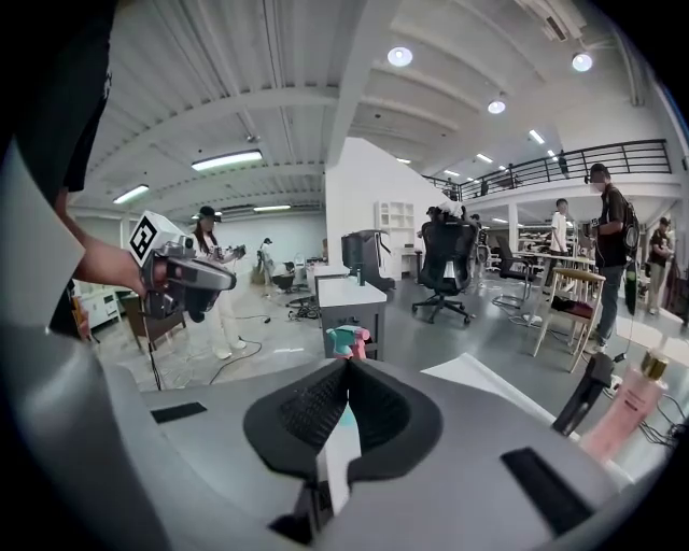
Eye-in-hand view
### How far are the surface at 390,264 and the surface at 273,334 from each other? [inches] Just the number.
87.1

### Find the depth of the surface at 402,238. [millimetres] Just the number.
4019

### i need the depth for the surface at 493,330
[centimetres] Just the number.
128.1

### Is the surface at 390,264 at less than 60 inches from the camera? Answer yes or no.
no

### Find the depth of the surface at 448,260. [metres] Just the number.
1.423

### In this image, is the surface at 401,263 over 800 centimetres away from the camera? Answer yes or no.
no

